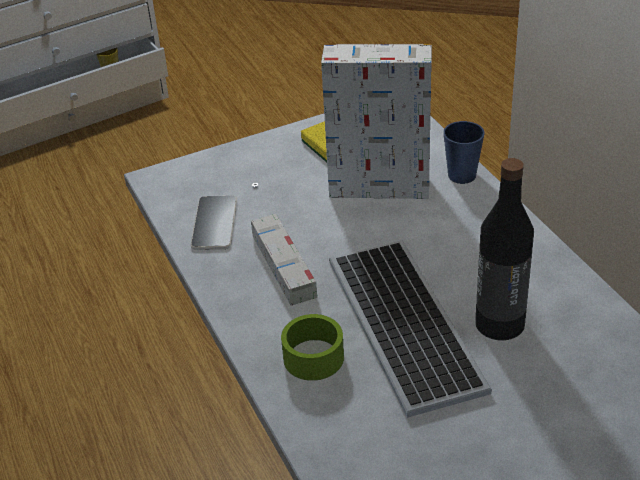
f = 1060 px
**Question:** How far away from the viewer does the roll of tape sit?
(A) 1.5 m
(B) 0.2 m
(C) 0.3 m
(D) 0.7 m
**Answer:** A

**Question:** Is the cup small enough across to fit a 0.12 m opening?
(A) No
(B) Yes
**Answer:** B

**Question:** gripper aperture needed for the roll of tape? Round it.
**Answer:** 0.1 m

**Question:** Can the hand, opened 0.04 m, get around the box at (284,259)?
(A) No
(B) Yes
**Answer:** A

**Question:** how long is the cup
(A) 0.1 m
(B) 0.2 m
(C) 0.4 m
(D) 0.3 m
**Answer:** A

